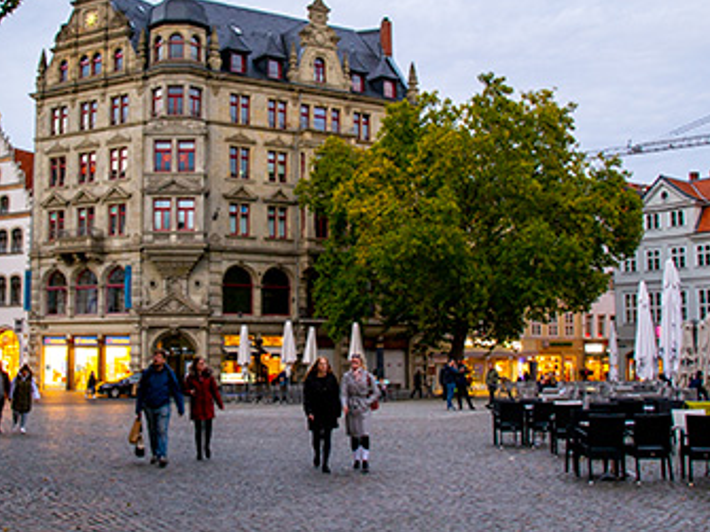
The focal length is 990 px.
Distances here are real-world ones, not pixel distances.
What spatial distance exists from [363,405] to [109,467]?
430 centimetres

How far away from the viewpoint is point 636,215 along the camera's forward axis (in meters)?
49.2

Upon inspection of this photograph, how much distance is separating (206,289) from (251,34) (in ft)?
54.1

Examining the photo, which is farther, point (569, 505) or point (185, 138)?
point (185, 138)

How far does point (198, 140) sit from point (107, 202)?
6.22m

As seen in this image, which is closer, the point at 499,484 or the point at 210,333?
the point at 499,484

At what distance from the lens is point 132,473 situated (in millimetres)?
15176

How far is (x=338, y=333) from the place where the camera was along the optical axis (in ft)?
170

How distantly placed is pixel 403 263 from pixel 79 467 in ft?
94.1

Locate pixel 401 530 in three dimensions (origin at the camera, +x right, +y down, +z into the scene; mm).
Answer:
(467, 2733, 10457)

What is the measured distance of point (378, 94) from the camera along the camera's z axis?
6178 cm

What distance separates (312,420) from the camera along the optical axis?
16.5 m

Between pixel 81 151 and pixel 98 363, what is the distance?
12018mm

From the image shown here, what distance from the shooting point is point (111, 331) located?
2085 inches

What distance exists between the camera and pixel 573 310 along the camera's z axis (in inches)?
1880

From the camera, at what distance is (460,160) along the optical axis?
45.4 metres

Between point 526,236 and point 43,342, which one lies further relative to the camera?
point 43,342

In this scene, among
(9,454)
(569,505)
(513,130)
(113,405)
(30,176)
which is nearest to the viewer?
(569,505)

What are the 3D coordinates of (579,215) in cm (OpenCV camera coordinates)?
(994, -229, 4541)

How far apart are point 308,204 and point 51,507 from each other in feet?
142

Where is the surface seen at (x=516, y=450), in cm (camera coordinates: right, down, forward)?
(315, 364, 2020)

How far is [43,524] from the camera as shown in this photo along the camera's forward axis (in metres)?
10.4

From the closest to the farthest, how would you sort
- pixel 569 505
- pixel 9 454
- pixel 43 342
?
1. pixel 569 505
2. pixel 9 454
3. pixel 43 342
